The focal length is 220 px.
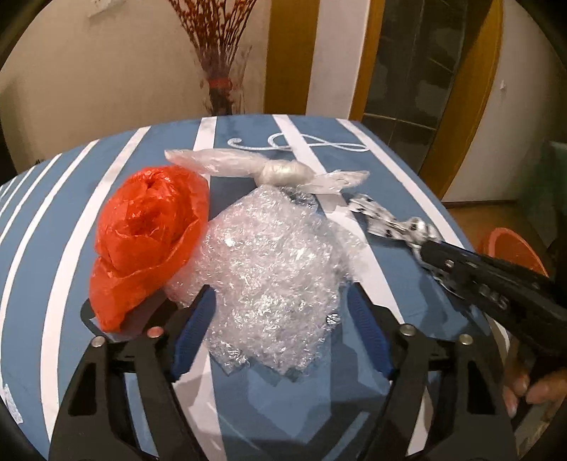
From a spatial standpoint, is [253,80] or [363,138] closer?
[363,138]

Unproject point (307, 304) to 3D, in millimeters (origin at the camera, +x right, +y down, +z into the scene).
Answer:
(14, 42, 117)

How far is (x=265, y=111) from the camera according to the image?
734 mm

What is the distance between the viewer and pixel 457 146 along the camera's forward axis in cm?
106.5

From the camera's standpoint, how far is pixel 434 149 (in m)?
1.279

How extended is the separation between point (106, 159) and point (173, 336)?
334 millimetres

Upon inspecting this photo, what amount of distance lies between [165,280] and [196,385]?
0.212 ft

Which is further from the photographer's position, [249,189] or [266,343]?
[249,189]

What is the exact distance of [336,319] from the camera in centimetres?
13.0

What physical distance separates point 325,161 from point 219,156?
0.468ft

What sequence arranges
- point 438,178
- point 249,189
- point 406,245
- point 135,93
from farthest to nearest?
point 438,178 > point 135,93 > point 249,189 > point 406,245

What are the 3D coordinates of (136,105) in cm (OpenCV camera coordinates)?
(-54.5, -46.5, 58.2)

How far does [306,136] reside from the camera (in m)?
0.313

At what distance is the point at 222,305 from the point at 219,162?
0.114m

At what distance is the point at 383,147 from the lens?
0.325 m

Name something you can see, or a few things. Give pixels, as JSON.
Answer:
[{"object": "knotted clear bag", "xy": [273, 170]}, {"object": "glossy red plastic bag", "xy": [149, 231]}]

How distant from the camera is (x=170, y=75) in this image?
54.4cm

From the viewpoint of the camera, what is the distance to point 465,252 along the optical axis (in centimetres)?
12.2
